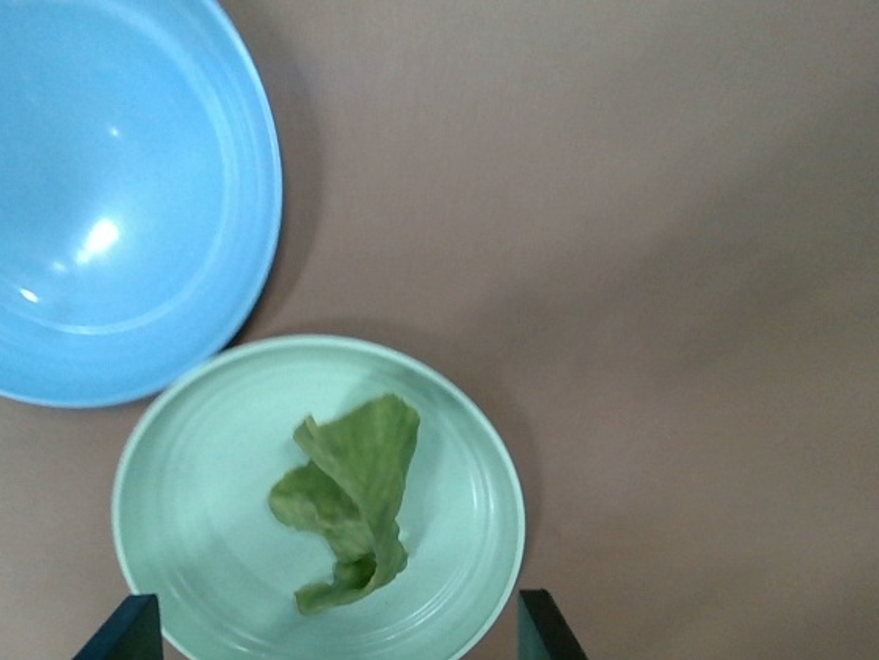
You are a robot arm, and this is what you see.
**From the wrist camera, does the blue plate seen at x=65, y=188 show up left or right of the gripper?**
With respect to the fingers, the blue plate seen at x=65, y=188 is located on the left.

**Give the up/down error between the gripper's forward axis and the blue plate seen at x=65, y=188, measured in the wrist camera view. Report lengths in m.**
The up/down offset of the blue plate seen at x=65, y=188 from the tool axis, in the gripper's frame, is 0.129 meters up.

**Work out how far the gripper fingertips are from the lettuce seen at x=347, y=504. Report lengths in m.**
The distance from the fingertips to the lettuce seen at x=347, y=504 is 0.101 meters.

**How much distance separates the camera from the blue plate seen at x=65, y=188, in m?**
The camera's distance to the blue plate seen at x=65, y=188 comes out to 0.256 meters.

